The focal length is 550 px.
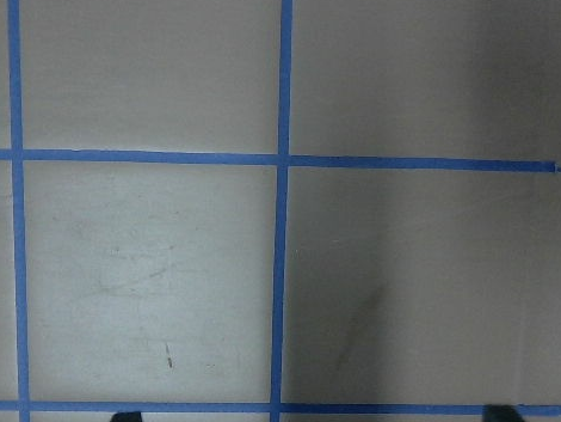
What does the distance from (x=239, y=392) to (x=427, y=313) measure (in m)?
0.196

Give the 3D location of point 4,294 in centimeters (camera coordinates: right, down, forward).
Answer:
(-25.6, 7.7, 50.5)

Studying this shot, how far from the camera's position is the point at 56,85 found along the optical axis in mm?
488

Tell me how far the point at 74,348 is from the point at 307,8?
1.239 ft

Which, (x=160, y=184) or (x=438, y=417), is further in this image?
(x=438, y=417)

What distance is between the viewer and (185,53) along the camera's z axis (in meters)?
0.491

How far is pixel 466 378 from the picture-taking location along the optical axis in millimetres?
542

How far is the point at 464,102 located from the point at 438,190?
0.083 meters

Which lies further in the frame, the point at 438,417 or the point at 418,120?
the point at 438,417

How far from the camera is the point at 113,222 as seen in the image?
0.504m

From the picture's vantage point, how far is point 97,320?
513 mm

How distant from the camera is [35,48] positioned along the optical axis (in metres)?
0.483

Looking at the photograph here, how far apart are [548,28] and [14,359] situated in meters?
0.578

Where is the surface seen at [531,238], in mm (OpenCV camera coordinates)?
(238, 26, 530)

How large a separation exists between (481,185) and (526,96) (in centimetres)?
9.0

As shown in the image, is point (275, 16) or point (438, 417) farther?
point (438, 417)

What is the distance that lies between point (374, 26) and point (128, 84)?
225mm

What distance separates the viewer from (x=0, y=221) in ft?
1.632

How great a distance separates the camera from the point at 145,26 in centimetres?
48.7

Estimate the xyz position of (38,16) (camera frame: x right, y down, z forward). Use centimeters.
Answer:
(-21.1, -17.0, 48.0)

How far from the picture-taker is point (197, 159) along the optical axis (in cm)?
50.2
